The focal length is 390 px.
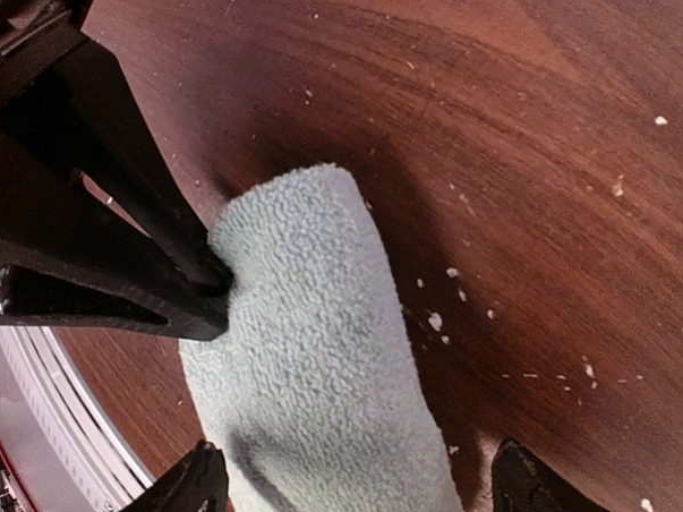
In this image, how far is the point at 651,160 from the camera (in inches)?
3.16

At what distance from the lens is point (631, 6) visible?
0.076 meters

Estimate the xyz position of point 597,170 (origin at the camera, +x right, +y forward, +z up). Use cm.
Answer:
(7.0, 8.8, 2.4)

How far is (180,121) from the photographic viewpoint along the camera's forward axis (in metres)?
0.149

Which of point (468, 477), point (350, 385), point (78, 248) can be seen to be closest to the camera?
point (78, 248)

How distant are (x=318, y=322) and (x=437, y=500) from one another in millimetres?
56

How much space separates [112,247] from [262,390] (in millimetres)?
48

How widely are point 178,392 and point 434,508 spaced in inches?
5.08

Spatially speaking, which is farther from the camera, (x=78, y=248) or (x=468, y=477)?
(x=468, y=477)

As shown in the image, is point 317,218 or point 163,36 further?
point 163,36

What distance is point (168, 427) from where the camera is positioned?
17.0 centimetres

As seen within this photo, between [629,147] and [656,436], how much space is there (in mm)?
89

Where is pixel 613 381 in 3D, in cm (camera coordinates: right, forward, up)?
(7.9, 8.9, -3.7)

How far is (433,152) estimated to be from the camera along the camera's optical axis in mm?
107

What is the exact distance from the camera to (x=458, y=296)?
4.23 inches

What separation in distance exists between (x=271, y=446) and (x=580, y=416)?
0.090 meters

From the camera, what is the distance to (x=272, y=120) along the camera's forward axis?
0.424 feet

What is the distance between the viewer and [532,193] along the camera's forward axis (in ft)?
0.316

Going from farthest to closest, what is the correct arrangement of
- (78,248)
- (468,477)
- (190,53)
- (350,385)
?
(190,53) → (468,477) → (350,385) → (78,248)

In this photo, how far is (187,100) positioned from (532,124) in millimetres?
134

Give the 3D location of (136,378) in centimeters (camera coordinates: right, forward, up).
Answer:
(-10.9, 17.7, -6.5)

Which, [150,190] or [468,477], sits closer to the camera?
[150,190]

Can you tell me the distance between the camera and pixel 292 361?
86 mm
